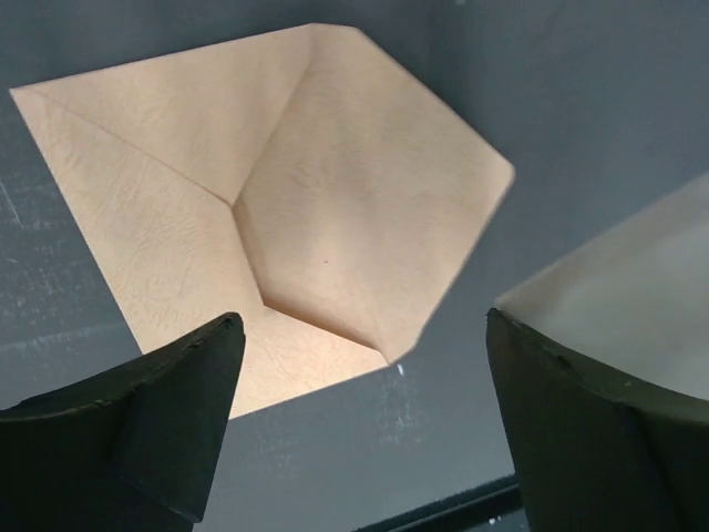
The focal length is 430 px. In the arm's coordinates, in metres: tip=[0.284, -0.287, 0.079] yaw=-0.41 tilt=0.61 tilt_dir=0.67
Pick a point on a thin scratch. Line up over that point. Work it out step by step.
Thin scratch: pixel (3, 188)
Where the gripper would land: (321, 263)
Error right in the image ≈ -0.120 m
Error up in the image ≈ 0.044 m
Image right, in the arm's axes = (cos(yaw), sin(yaw)) = (cos(-0.41), sin(-0.41)) = (0.917, -0.399)
Image up, in the arm's axes = (-sin(yaw), cos(yaw)) = (0.399, 0.917)
Move = error right × image right + error up × image up = -0.120 × (0.917, -0.399) + 0.044 × (0.399, 0.917) = (-0.092, 0.088) m
Goal = tip + move = (0.284, -0.287) + (-0.092, 0.088) = (0.192, -0.199) m
Length of the move = √((-0.092)² + 0.088²) = 0.127 m
Already lined up (within 0.02 m)? 0.127 ≥ 0.02, so no
